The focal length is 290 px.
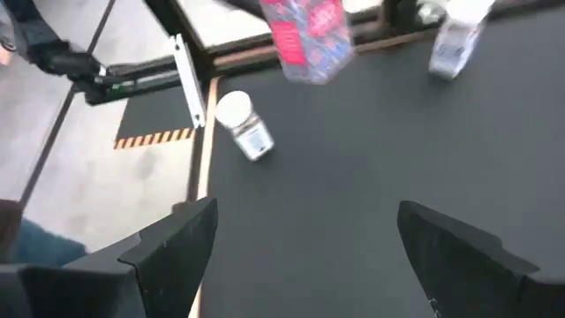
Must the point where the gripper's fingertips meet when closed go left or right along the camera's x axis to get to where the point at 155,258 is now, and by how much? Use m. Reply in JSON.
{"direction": "left", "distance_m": 0.039}

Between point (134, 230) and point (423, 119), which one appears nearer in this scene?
point (423, 119)

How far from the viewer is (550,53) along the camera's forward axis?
407mm

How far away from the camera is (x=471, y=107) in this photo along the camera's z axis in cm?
39.9

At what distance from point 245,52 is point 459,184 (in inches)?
16.83

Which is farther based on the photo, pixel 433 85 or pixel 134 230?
pixel 134 230

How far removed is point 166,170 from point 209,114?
117.9cm

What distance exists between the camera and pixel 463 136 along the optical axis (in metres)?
0.38

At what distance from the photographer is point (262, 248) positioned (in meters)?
0.38

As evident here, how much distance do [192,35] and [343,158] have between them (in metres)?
0.32

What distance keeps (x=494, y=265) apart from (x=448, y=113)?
39.5 cm

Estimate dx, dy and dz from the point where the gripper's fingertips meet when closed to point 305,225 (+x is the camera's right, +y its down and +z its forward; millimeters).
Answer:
(18, 69, 273)

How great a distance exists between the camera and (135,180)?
1.59 m

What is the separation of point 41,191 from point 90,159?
351 mm

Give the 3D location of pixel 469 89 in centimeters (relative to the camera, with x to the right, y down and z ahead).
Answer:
(26.8, -10.2, 41.2)

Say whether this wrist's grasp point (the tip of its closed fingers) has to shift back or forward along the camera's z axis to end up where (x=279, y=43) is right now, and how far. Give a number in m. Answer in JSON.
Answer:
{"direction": "forward", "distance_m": 0.145}

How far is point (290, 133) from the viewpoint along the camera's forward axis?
0.46 m

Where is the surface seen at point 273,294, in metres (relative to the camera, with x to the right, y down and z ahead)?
(-0.014, 0.166, 0.353)

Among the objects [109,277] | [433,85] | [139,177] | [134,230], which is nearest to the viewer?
[109,277]

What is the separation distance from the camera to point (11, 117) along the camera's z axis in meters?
2.21

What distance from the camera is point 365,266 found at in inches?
13.44

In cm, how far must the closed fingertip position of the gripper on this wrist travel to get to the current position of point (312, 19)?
17.8

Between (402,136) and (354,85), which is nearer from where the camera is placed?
(402,136)

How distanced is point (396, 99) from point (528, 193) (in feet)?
0.66

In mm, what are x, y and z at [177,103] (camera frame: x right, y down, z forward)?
(-680, -355, 1806)

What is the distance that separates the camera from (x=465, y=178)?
14.09 inches

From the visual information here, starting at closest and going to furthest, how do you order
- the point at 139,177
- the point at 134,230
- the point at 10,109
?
the point at 134,230 < the point at 139,177 < the point at 10,109
